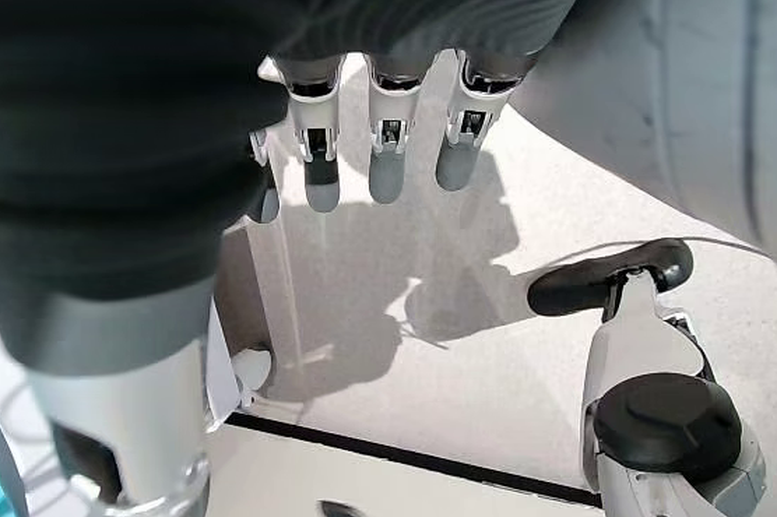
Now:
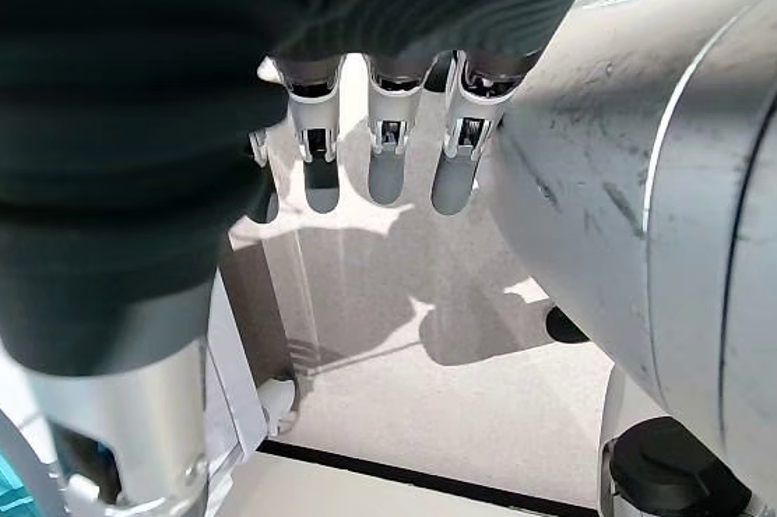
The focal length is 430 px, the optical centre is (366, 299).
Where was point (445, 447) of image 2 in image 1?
[421, 423]
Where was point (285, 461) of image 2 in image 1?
[259, 435]
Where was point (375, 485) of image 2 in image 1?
[350, 460]
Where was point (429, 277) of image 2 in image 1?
[411, 245]
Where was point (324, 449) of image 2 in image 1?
[298, 423]
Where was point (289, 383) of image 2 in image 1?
[266, 354]
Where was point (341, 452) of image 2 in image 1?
[316, 426]
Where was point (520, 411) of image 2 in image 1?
[498, 386]
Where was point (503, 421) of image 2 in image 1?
[481, 396]
